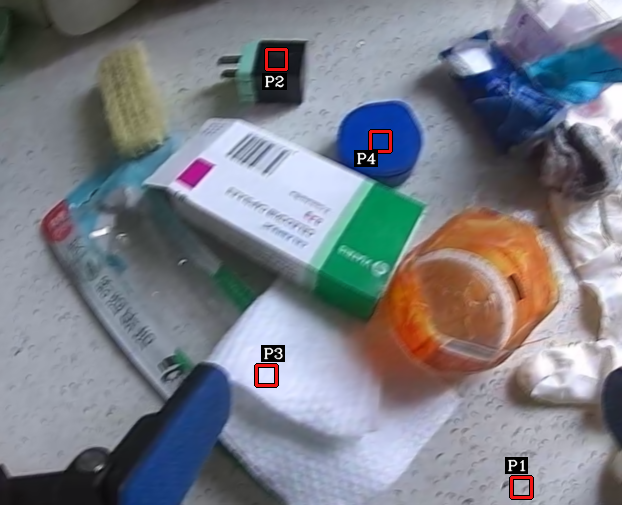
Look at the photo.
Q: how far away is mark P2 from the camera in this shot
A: It's roughly 8.6 in from the lens.
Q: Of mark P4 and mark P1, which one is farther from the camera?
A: I think mark P4.
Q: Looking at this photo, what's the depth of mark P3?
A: 5.7 in or so.
